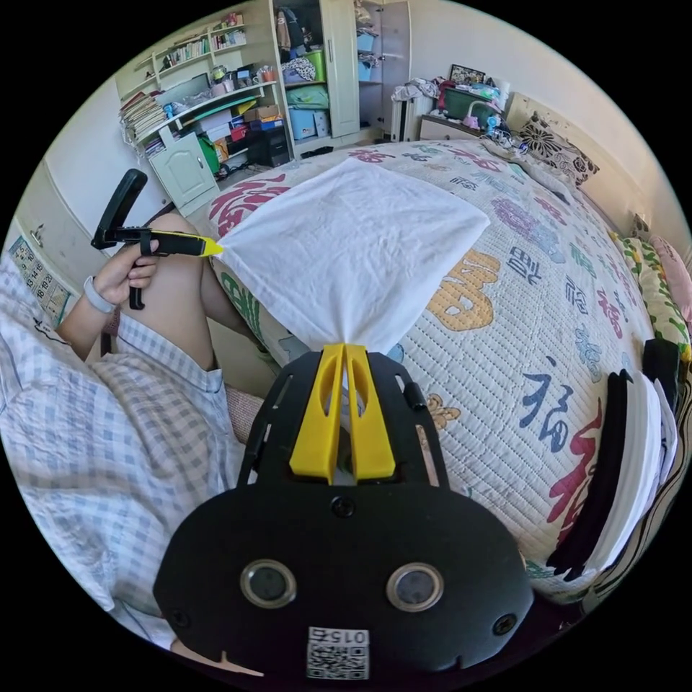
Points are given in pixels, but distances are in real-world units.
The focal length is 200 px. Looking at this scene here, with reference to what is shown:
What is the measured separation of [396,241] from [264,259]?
0.495 ft

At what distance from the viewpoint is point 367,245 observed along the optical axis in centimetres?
20.3

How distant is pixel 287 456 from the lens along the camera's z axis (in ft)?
0.20

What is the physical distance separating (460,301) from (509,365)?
0.08 metres

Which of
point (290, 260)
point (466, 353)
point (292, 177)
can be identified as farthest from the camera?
point (292, 177)

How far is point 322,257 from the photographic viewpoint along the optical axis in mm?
199

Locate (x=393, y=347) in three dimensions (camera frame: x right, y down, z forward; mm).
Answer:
(40, -3, 175)

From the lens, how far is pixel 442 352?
0.556 feet

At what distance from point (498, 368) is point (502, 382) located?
0.53 inches

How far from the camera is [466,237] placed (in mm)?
208

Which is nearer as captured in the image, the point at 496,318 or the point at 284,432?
the point at 284,432

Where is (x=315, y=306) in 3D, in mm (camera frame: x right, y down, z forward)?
(-29, -41, 179)

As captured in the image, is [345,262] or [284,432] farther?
[345,262]

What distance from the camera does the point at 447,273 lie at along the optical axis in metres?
0.21

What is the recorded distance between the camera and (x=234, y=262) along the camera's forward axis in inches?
8.41

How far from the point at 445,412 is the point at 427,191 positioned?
0.31 m

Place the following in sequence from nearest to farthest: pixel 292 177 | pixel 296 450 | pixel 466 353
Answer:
pixel 296 450
pixel 466 353
pixel 292 177

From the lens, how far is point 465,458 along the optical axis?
144 mm

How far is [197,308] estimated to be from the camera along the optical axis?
0.32m

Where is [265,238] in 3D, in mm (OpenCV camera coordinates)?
(-104, -143, 223)

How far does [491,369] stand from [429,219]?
0.20 m

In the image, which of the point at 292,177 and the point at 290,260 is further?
the point at 292,177

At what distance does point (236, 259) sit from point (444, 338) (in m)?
0.25
